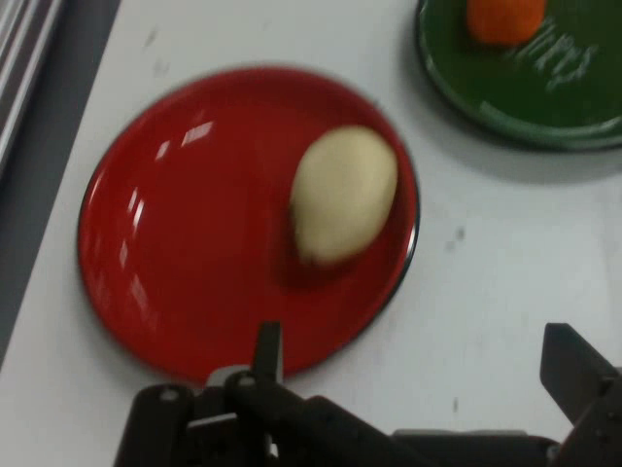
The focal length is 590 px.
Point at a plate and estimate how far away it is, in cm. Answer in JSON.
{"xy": [543, 91], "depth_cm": 45.7}
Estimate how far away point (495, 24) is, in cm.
46.9
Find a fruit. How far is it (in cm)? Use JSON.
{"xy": [503, 17], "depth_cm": 46.2}
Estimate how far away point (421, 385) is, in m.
0.385
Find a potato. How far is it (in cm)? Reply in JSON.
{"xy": [343, 194], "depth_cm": 38.1}
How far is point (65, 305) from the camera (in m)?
0.440
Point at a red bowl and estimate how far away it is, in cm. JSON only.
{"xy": [185, 224], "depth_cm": 45.0}
